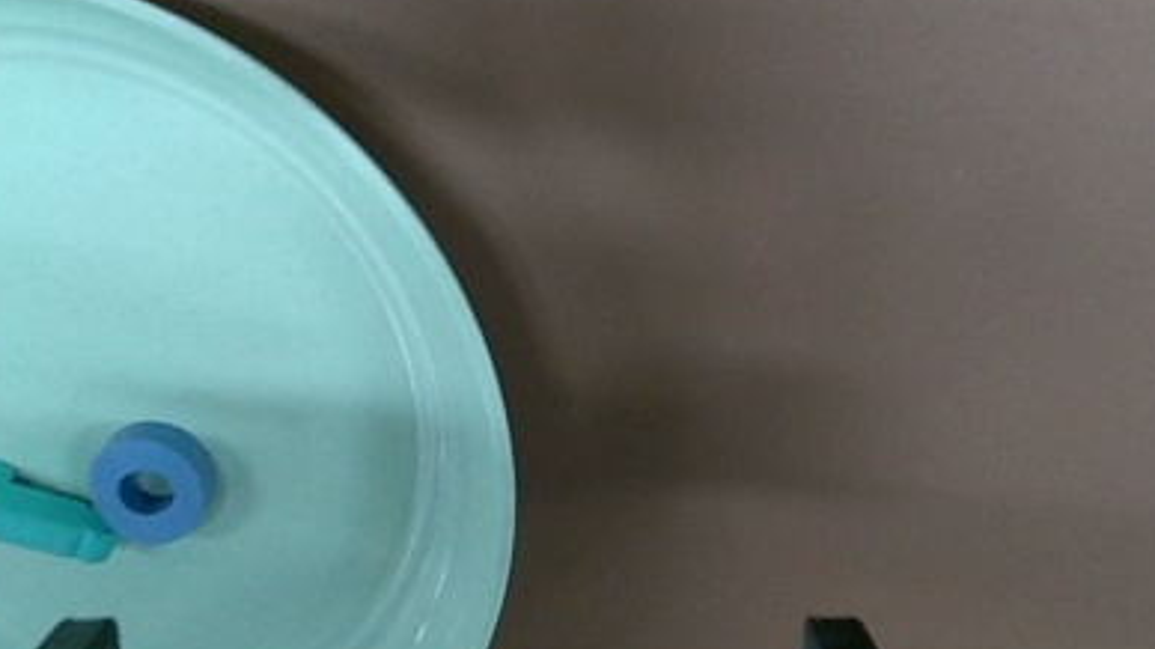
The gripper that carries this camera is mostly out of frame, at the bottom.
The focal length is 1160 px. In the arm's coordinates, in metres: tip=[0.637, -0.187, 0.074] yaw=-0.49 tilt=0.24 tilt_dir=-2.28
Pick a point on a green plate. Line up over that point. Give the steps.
Green plate: pixel (427, 373)
Going straight down, the gripper lands at: (496, 458)
Error right in the image ~ -0.015 m
Error up in the image ~ 0.010 m
Image right, in the arm's axes = (cos(yaw), sin(yaw)) = (cos(-0.49), sin(-0.49)) = (0.882, -0.471)
Image up, in the arm's axes = (-sin(yaw), cos(yaw)) = (0.471, 0.882)
Move = error right * image right + error up * image up = -0.015 * (0.882, -0.471) + 0.010 * (0.471, 0.882) = (-0.009, 0.016) m
Goal = tip + move = (0.637, -0.187) + (-0.009, 0.016) = (0.628, -0.171) m
Length of the move = sqrt((-0.009)**2 + 0.016**2) = 0.018 m
Lined up to begin with (within 0.02 m)? 0.018 < 0.02, so yes
